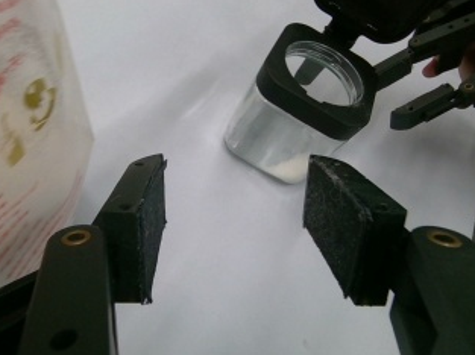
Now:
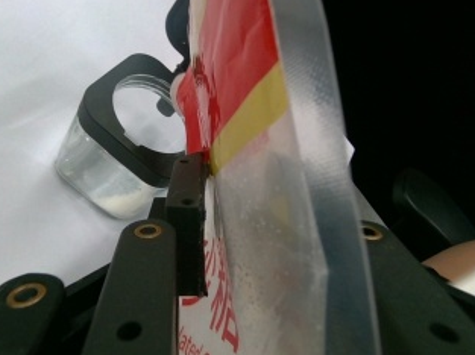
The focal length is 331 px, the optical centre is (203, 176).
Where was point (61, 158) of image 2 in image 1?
[230, 132]
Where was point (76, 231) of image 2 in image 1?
[256, 200]
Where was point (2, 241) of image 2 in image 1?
[203, 214]
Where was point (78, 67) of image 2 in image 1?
[215, 58]
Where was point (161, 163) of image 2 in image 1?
[345, 114]
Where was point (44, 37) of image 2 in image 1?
[182, 39]
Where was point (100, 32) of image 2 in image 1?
[223, 24]
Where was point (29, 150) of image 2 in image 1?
[200, 136]
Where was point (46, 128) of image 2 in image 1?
[207, 115]
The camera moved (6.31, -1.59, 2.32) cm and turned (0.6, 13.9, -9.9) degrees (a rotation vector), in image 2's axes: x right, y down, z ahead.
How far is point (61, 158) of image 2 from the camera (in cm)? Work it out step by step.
Same point in image 1: (230, 132)
Lens distortion: small
Without the rotation = (230, 132) rotated by (-0.6, -13.9, 9.9) degrees = (157, 134)
Parallax in x = 157 − 61 = 96 px
Pixels from centre = 157 − 203 = -46 px
Depth = (focal length × move right − pixels from centre × move ahead) ÷ parallax = (331 × 6.31 − (-46) × 2.32) ÷ 96 = (2088.61 − (-106.72)) ÷ 96 = 2195.33 ÷ 96 = 22.9 cm
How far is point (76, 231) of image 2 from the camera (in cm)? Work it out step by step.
Same point in image 1: (256, 200)
Lens distortion: small
Without the rotation = (256, 200) rotated by (-0.6, -13.9, 9.9) degrees = (170, 205)
Parallax in x = 170 − 76 = 94 px
Pixels from centre = 170 − 203 = -33 px
Depth = (focal length × move right − pixels from centre × move ahead) ÷ parallax = (331 × 6.31 − (-33) × 2.32) ÷ 94 = (2088.61 − (-76.56)) ÷ 94 = 2165.17 ÷ 94 = 23.0 cm
